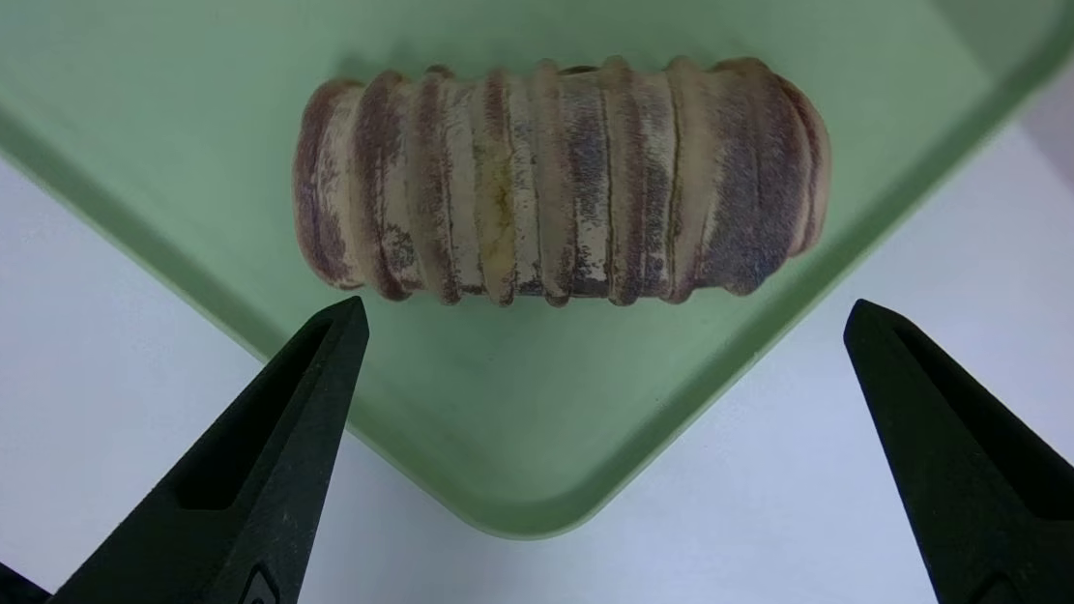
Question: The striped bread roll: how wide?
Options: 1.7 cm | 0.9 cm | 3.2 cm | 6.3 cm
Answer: 6.3 cm

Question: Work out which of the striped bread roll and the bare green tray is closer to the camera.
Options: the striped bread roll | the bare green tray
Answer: the striped bread roll

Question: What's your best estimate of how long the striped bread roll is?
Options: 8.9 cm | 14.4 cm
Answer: 14.4 cm

